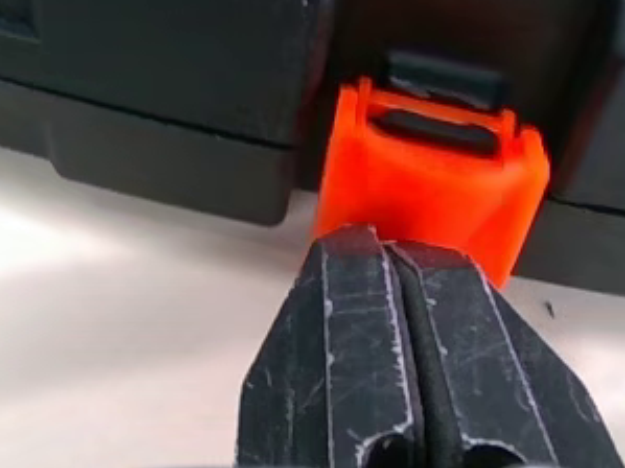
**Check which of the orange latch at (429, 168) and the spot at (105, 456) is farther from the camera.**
The spot at (105, 456).

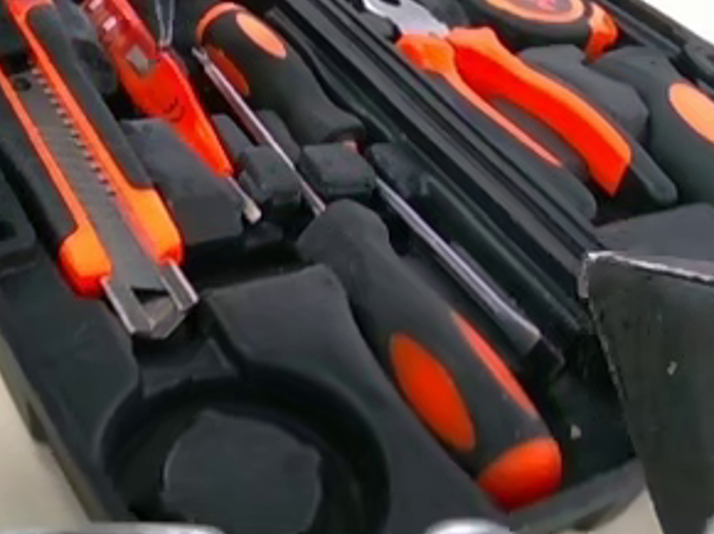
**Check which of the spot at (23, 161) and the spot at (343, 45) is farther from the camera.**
The spot at (343, 45).

